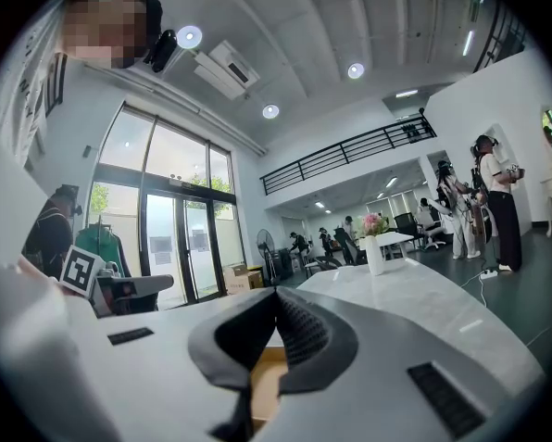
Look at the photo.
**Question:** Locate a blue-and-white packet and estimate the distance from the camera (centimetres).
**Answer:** I can't tell, because I don't see any blue-and-white packet.

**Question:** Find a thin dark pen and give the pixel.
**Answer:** I don't see the thin dark pen anywhere in the frame.

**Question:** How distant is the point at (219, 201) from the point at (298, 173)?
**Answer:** That's roughly 262cm.

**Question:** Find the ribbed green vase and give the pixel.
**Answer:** There isn't a ribbed green vase in this view.

